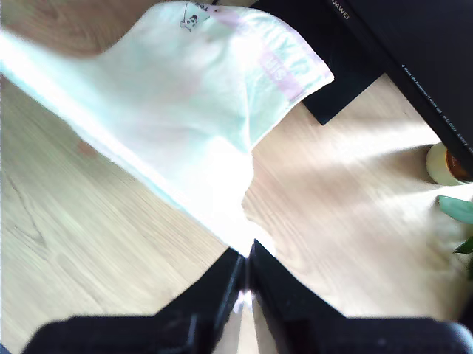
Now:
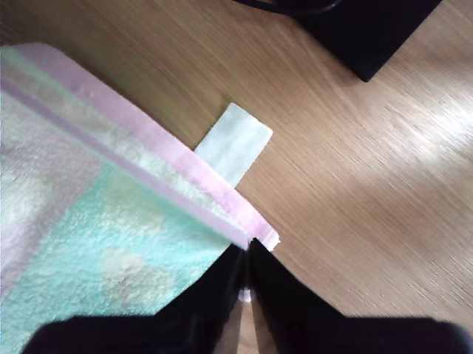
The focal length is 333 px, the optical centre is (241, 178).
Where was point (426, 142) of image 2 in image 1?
[346, 155]
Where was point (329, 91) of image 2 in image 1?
[306, 127]
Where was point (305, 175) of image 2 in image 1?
[291, 163]
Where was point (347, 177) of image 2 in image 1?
[309, 166]
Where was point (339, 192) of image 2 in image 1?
[305, 172]
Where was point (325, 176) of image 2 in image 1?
[300, 164]
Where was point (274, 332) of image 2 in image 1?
on the gripper
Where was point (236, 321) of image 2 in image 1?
on the gripper
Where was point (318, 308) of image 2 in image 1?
on the gripper
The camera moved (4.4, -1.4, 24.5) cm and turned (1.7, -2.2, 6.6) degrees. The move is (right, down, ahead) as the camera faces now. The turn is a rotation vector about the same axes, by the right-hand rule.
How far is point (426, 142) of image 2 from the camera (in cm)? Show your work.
In image 1: (346, 155)
Lens distortion: small
Corrected for the turn = (346, 155) rotated by (-1.7, 2.2, -6.6) degrees = (357, 152)
Shift in x = 357 - 426 = -69 px
Pixels from centre = 357 - 241 = 116 px
Depth = (focal length * move right - pixels from centre * move ahead) / shift = (333 * 4.4 - 116 * 24.5) / (-69) = (1465.2 - 2842) / (-69) = -1376.8 / (-69) = 20.0 cm
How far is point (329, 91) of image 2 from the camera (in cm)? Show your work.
In image 1: (306, 127)
Lens distortion: small
Corrected for the turn = (306, 127) rotated by (-1.7, 2.2, -6.6) degrees = (313, 129)
Shift in y = 129 - 91 = 38 px
Pixels from centre = 129 - 178 = -49 px
Depth = (focal length * move down - pixels from centre * move ahead) / shift = (333 * (-1.4) - (-49) * 24.5) / 38 = (-466.2 - (-1200.5)) / 38 = 734.3 / 38 = 19.3 cm
